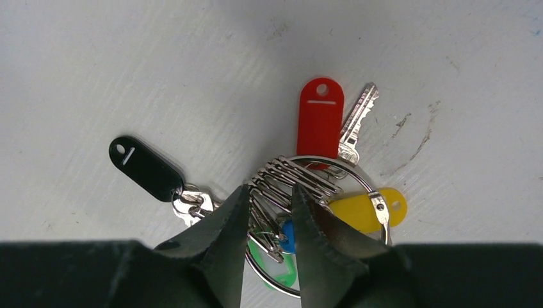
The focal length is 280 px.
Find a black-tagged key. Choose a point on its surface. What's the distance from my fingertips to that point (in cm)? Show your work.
Where the fingertips would meet: pixel (269, 189), depth ≈ 14.9 cm
Black-tagged key: pixel (134, 160), depth ≈ 15.7 cm
Forward = object depth - fingertip depth = 15.7 - 14.9 = 0.8 cm
Right of the fingertips ≈ -7.7 cm
Down from the fingertips ≈ -1.6 cm
Total distance = √(forward² + right² + down²) = √(0.8² + (-7.7)² + (-1.6)²) = 7.9 cm
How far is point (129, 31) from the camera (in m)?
0.135
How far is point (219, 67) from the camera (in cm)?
13.9
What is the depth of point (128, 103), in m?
0.148
